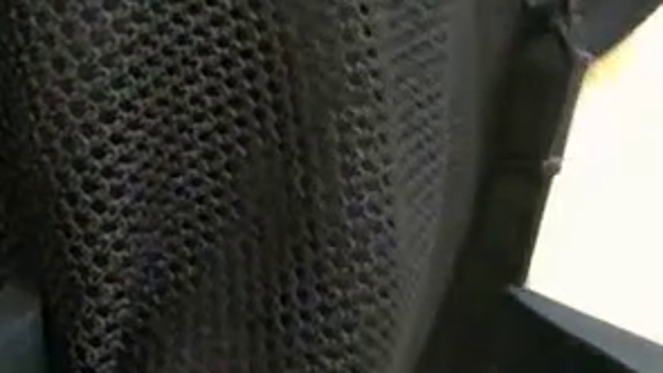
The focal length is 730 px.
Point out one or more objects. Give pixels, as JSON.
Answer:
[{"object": "black mesh panel", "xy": [207, 117]}]

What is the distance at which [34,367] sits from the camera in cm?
8.8

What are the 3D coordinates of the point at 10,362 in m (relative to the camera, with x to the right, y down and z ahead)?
(-0.038, 0.021, 0.080)

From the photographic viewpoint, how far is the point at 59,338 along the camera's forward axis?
0.095 m

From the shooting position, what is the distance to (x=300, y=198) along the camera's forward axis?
10.2 cm

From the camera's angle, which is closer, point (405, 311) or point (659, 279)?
point (405, 311)

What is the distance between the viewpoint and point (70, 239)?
0.311ft

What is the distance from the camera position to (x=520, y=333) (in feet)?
0.334

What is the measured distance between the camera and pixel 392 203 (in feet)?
0.354

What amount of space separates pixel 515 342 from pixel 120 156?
5.9 centimetres

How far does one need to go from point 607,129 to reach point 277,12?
15.8 centimetres

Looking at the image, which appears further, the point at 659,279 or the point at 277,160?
the point at 659,279

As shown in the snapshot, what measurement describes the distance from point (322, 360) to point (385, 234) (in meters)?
0.020

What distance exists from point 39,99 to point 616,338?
3.04 inches

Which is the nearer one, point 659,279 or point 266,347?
point 266,347

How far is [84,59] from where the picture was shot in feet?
0.304

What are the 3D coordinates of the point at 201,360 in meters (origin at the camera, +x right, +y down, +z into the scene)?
(-0.019, 0.025, 0.102)

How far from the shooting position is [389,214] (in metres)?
0.108
